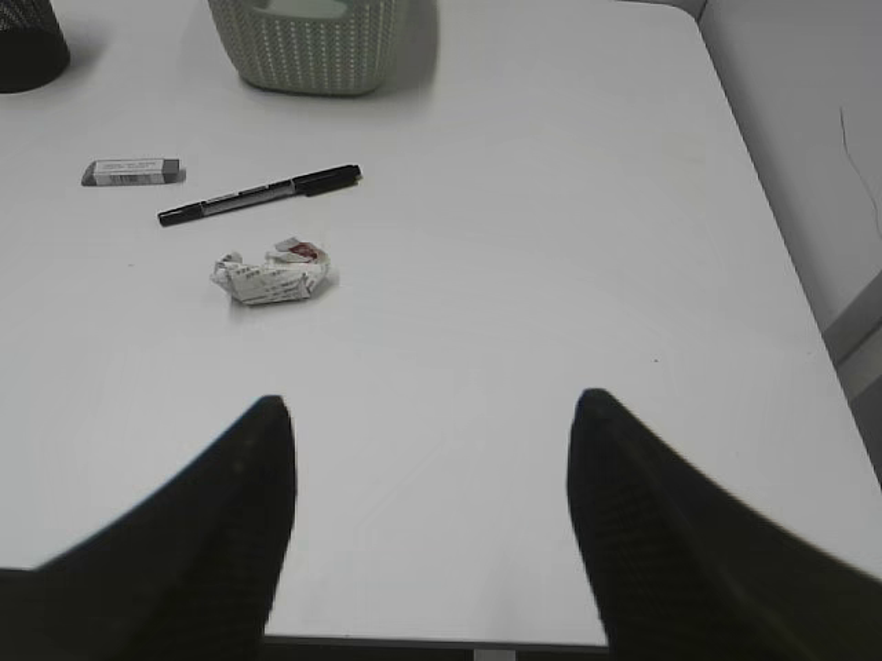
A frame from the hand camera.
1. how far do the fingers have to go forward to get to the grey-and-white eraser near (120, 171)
Roughly 0.360m
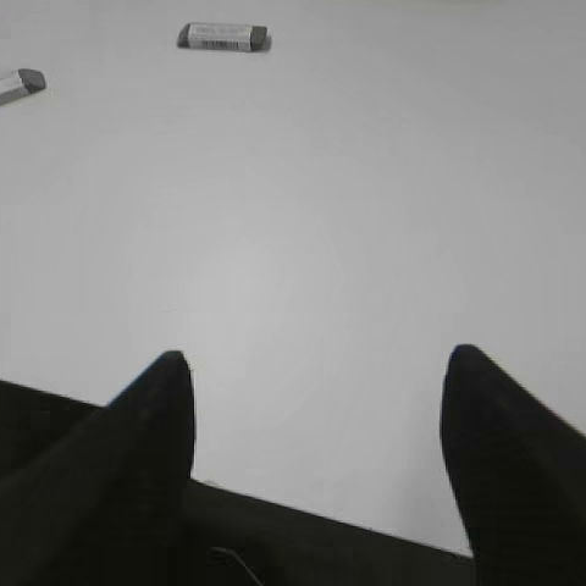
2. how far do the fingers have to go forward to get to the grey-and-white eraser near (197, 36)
Roughly 0.349m
